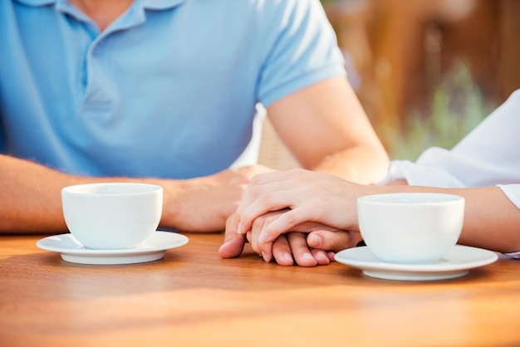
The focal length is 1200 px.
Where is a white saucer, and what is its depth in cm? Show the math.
Position in the image: (417, 271)
Opposite edges: (336, 260), (497, 258)
Span in the image = √((497 − 336)² + (260 − 258)²) = 161 px
Actual span ≈ 15.1 cm
Distance = focal length × actual span ÷ span in the image = 1200 × 15.1 ÷ 161 = 112.5 cm
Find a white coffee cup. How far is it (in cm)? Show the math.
Position in the image: (410, 225)
Opposite edges: (360, 226), (462, 224)
Span in the image = √((462 − 360)² + (226 − 224)²) = 102 px
Actual span ≈ 9.5 cm
Distance = focal length × actual span ÷ span in the image = 1200 × 9.5 ÷ 102 = 111.8 cm
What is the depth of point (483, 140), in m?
1.435
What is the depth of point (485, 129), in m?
1.445
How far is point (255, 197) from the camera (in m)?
1.274
